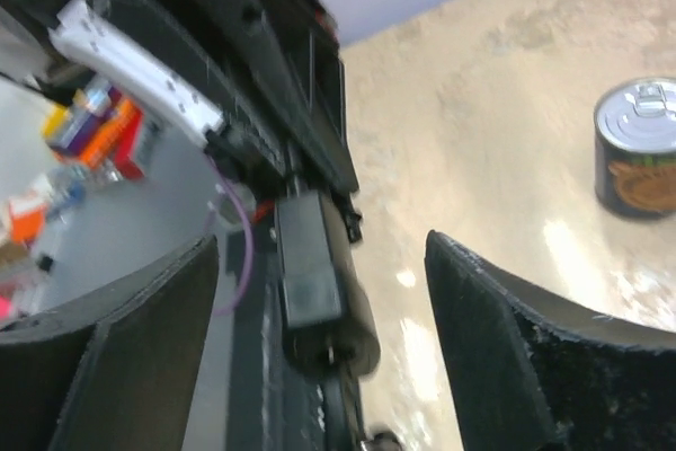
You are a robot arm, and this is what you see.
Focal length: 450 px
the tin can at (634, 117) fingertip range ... 31.8 cm
